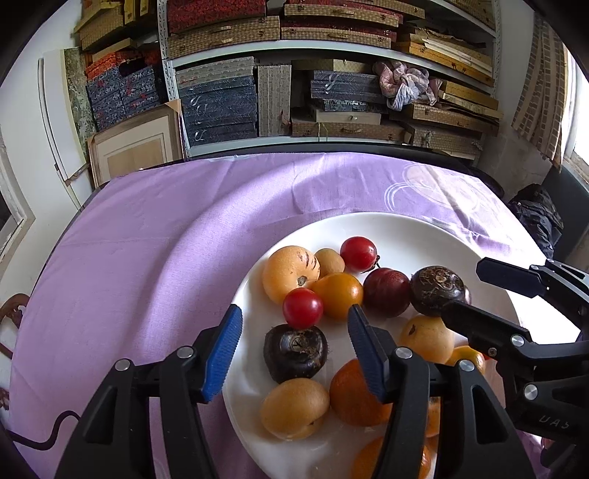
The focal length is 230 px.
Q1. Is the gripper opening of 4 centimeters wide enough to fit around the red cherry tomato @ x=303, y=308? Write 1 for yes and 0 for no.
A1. 1

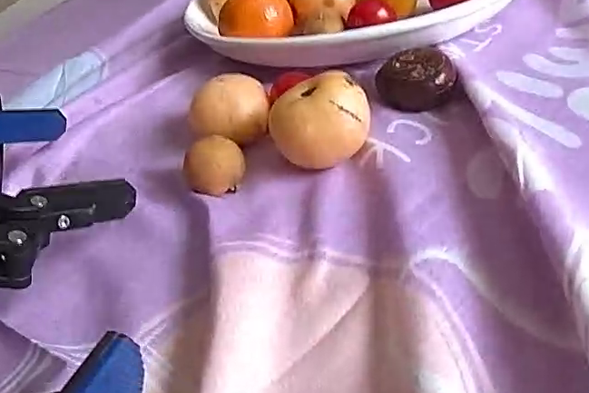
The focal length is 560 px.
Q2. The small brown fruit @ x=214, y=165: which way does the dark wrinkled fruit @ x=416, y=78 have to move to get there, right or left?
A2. left

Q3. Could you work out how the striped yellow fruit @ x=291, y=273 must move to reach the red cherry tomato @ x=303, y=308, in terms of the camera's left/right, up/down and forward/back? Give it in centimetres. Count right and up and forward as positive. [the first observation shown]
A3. (0.8, -2.0, -2.0)

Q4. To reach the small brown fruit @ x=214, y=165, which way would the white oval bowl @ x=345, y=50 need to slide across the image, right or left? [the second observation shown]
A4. left

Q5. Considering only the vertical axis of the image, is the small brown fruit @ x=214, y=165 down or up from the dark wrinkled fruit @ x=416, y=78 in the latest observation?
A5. down

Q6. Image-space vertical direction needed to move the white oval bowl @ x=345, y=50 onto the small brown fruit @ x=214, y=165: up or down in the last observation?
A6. down

